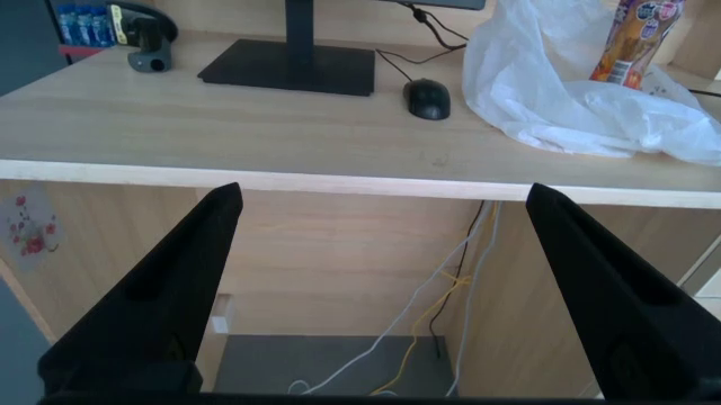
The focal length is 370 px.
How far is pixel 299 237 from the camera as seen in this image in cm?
99.2

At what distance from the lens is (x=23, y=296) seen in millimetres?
429

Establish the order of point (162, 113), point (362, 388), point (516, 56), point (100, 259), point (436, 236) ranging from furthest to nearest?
1. point (362, 388)
2. point (436, 236)
3. point (100, 259)
4. point (516, 56)
5. point (162, 113)

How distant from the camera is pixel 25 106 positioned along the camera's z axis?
37.8cm

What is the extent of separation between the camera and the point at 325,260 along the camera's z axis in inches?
41.35

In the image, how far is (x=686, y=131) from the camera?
343mm

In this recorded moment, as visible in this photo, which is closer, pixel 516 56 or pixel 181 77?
pixel 516 56

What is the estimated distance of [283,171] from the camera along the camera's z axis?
31.9 cm

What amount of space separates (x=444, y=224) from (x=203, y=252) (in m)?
0.92

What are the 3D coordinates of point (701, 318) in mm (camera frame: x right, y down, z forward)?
(70, 22, 77)

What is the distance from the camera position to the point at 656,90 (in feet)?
1.65

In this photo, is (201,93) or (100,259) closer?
(201,93)

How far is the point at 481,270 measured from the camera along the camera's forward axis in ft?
3.28

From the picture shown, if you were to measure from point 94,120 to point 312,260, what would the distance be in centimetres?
73.0

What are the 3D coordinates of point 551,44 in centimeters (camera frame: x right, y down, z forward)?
(28.3, -25.5, 55.7)

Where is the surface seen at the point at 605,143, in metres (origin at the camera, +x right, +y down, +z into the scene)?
(0.252, -0.073, 0.386)

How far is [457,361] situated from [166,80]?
107.6 centimetres

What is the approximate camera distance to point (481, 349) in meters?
1.00

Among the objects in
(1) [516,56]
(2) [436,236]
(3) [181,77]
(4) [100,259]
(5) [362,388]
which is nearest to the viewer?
(1) [516,56]

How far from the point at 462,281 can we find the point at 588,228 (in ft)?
3.32

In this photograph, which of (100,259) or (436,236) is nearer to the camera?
(100,259)

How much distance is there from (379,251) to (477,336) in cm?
35.7

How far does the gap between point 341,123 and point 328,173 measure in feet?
0.37
